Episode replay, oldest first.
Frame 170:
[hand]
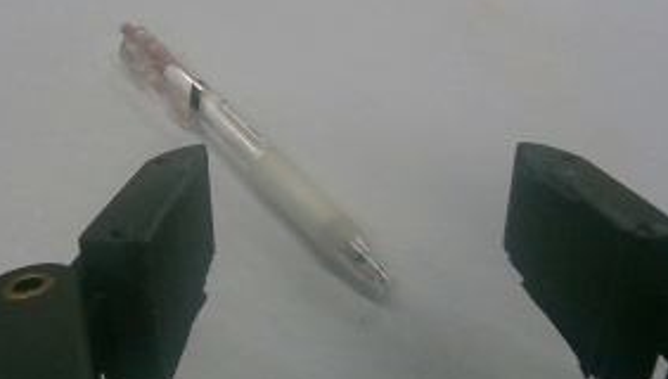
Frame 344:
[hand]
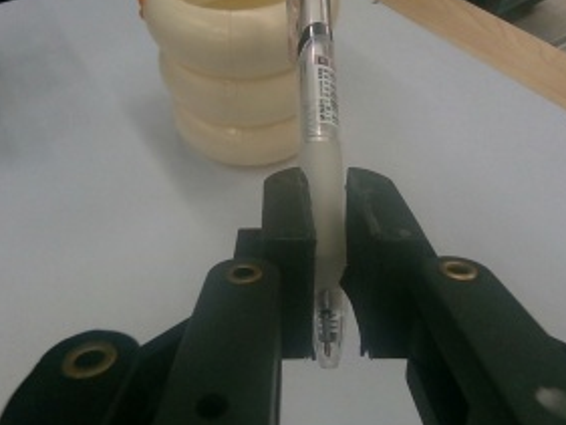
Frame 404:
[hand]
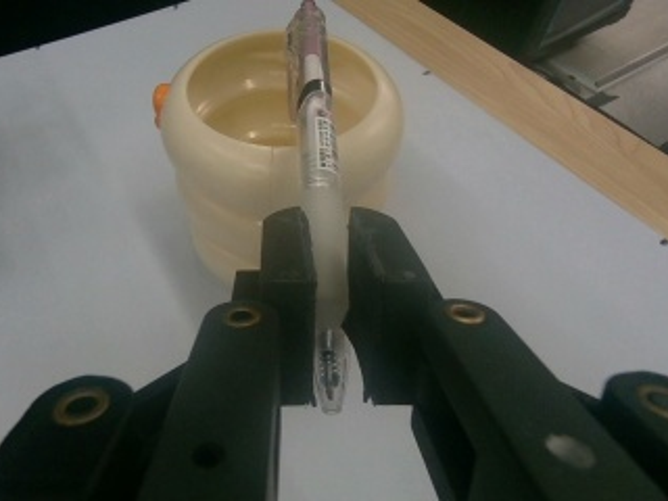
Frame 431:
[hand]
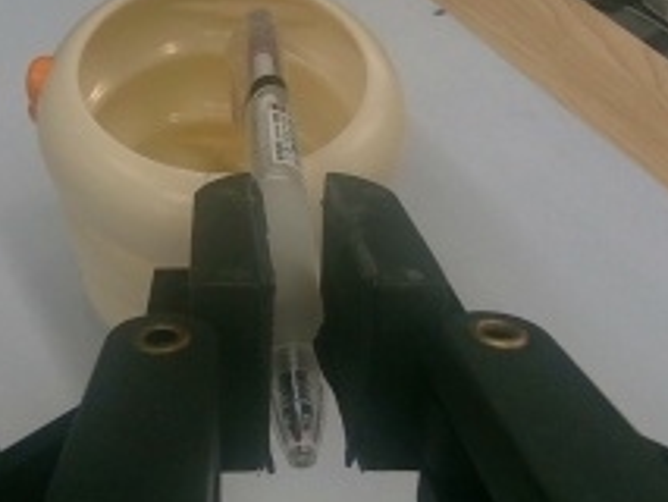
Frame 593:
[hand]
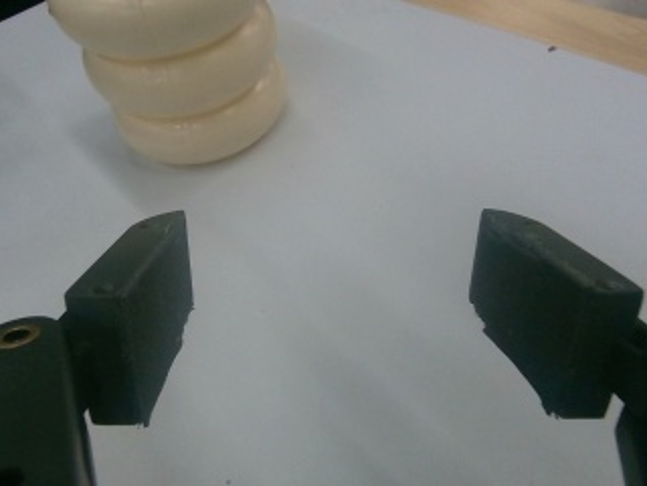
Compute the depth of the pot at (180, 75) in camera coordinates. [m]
It's about 0.200 m away.
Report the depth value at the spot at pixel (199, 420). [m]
Depth: 0.166 m.
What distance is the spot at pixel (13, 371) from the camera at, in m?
Depth: 0.058 m.
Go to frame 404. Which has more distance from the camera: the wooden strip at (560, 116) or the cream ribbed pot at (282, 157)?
The wooden strip lies farther out.
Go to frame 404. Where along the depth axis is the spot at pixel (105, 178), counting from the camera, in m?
I'd say 0.279 m.
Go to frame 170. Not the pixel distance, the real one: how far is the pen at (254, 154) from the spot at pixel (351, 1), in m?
roughly 0.099 m
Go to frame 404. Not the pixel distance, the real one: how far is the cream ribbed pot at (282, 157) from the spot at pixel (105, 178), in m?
About 0.172 m apart.
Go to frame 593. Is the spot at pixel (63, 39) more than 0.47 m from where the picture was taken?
No.
